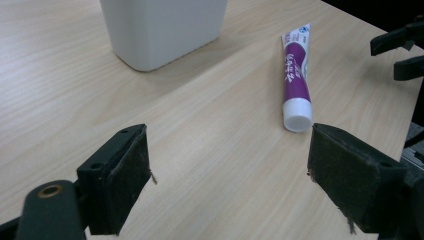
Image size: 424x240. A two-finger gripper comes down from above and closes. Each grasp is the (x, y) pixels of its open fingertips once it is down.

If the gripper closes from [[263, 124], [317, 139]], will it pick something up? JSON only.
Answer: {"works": false, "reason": "slips"}

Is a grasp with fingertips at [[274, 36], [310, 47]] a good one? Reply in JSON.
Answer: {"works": false, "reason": "off_balance"}

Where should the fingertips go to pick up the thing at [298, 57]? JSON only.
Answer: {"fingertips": [[272, 66], [311, 78]]}

